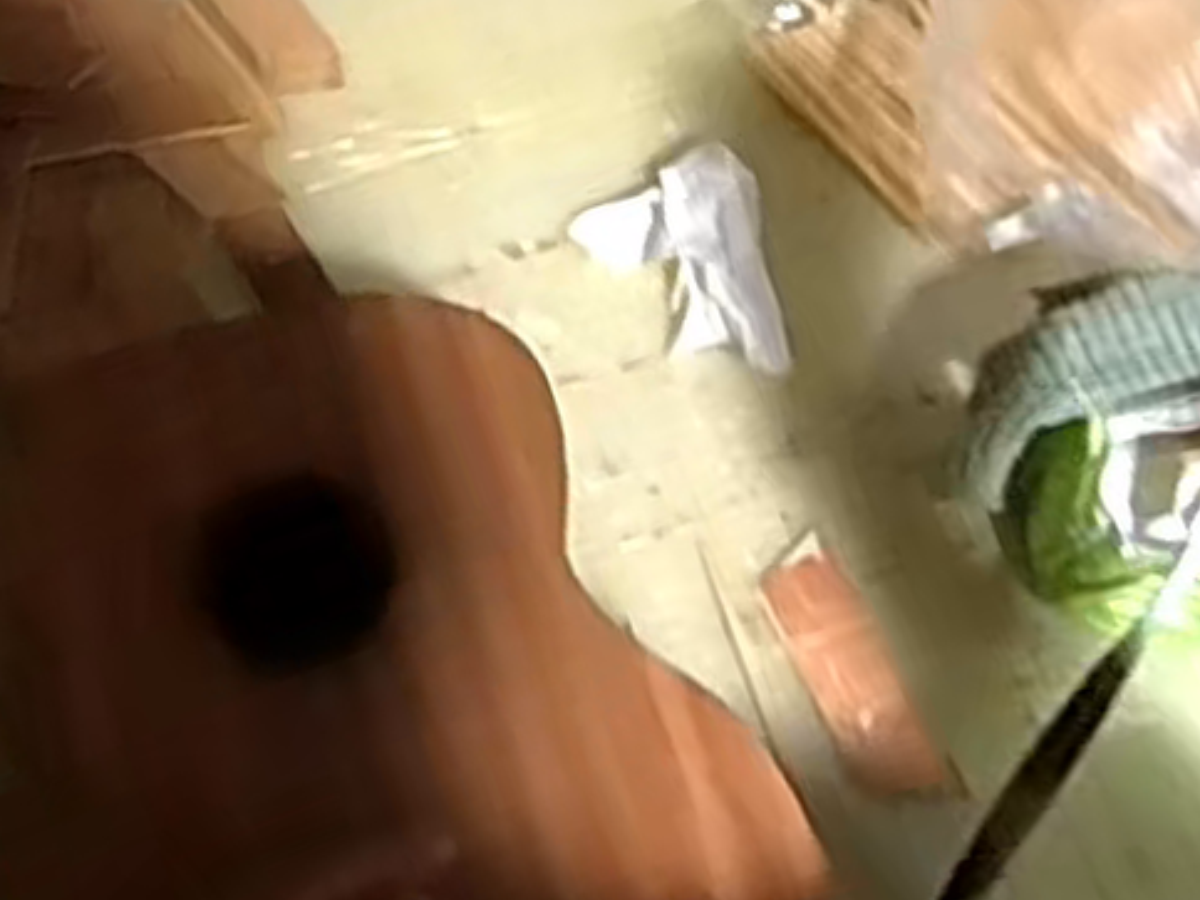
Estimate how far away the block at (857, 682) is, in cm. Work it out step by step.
Endpoints: (796, 542), (926, 798)
Actual size ≈ 10.4 cm
Size in the image = √((926 − 796)² + (798 − 542)²) = 287 px
Focal length ≈ 1740 px
Depth = focal length × actual size ÷ size in the image = 1740 × 10.4 ÷ 287 = 63.1 cm
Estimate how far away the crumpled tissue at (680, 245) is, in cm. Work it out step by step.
Endpoints: (624, 194), (786, 375)
Actual size ≈ 9.8 cm
Size in the image = √((786 − 624)² + (375 − 194)²) = 243 px
Depth = focal length × actual size ÷ size in the image = 1740 × 9.8 ÷ 243 = 70.2 cm
